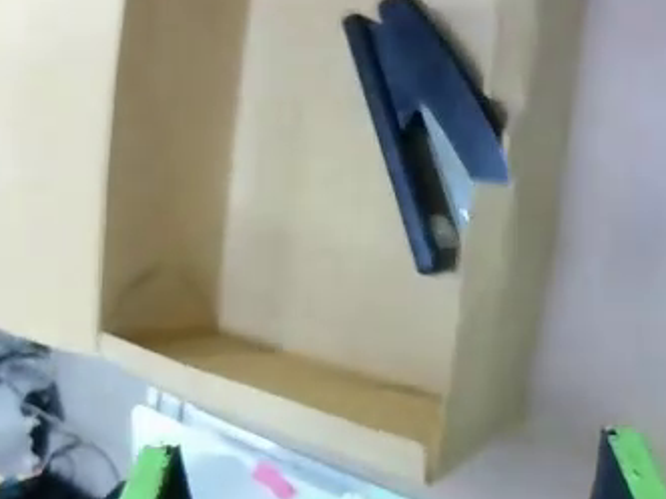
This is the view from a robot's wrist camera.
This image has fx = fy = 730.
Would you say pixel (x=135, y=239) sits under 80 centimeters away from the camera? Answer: Yep
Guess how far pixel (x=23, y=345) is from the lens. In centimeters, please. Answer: 199.6 centimeters
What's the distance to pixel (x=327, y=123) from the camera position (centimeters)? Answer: 35.7 centimeters
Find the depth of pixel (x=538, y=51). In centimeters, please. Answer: 23.8 centimeters
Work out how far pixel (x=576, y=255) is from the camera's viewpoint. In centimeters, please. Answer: 29.0 centimeters
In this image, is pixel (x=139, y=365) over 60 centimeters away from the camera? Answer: Nope
